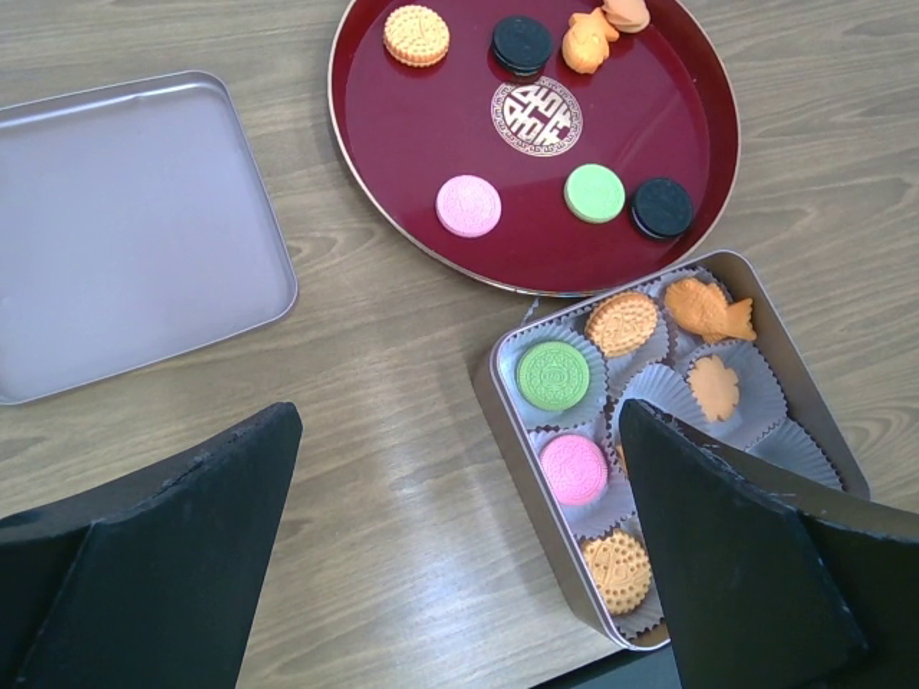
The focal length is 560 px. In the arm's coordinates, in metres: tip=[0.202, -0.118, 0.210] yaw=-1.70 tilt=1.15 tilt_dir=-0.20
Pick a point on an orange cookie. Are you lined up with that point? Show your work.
Orange cookie: pixel (417, 35)
Where the gripper would land, going straight down: (411, 463)
Error right in the image: about -0.003 m
Error up in the image: about 0.299 m
Image right, in the arm's axes = (cos(yaw), sin(yaw)) = (cos(-1.70), sin(-1.70)) = (-0.129, -0.992)
Image up, in the arm's axes = (-sin(yaw), cos(yaw)) = (0.992, -0.129)
Move = error right * image right + error up * image up = -0.003 * (-0.129, -0.992) + 0.299 * (0.992, -0.129) = (0.297, -0.036) m
New position = tip + move = (0.202, -0.118) + (0.297, -0.036) = (0.499, -0.154) m
Distance to move = sqrt(0.297^2 + (-0.036)^2) = 0.299 m
Lined up (within 0.02 m)? 0.299 >= 0.02, so no
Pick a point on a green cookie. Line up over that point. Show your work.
Green cookie: pixel (553, 373)
Where the gripper would land, going straight down: (411, 463)
Error right in the image: about 0.087 m
Error up in the image: about 0.054 m
Image right, in the arm's axes = (cos(yaw), sin(yaw)) = (cos(-1.70), sin(-1.70)) = (-0.129, -0.992)
Image up, in the arm's axes = (-sin(yaw), cos(yaw)) = (0.992, -0.129)
Move = error right * image right + error up * image up = 0.087 * (-0.129, -0.992) + 0.054 * (0.992, -0.129) = (0.042, -0.093) m
New position = tip + move = (0.202, -0.118) + (0.042, -0.093) = (0.244, -0.211) m
Distance to move = sqrt(0.042^2 + (-0.093)^2) = 0.102 m
Lined up before moving (within 0.02 m)? 0.102 >= 0.02, so no
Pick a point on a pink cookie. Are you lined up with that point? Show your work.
Pink cookie: pixel (572, 460)
Where the gripper would land, going straight down: (411, 463)
Error right in the image: about 0.098 m
Error up in the image: about 0.002 m
Image right, in the arm's axes = (cos(yaw), sin(yaw)) = (cos(-1.70), sin(-1.70)) = (-0.129, -0.992)
Image up, in the arm's axes = (-sin(yaw), cos(yaw)) = (0.992, -0.129)
Move = error right * image right + error up * image up = 0.098 * (-0.129, -0.992) + 0.002 * (0.992, -0.129) = (-0.011, -0.097) m
New position = tip + move = (0.202, -0.118) + (-0.011, -0.097) = (0.191, -0.215) m
Distance to move = sqrt((-0.011)^2 + (-0.097)^2) = 0.098 m
Lined up (within 0.02 m)? 0.098 >= 0.02, so no
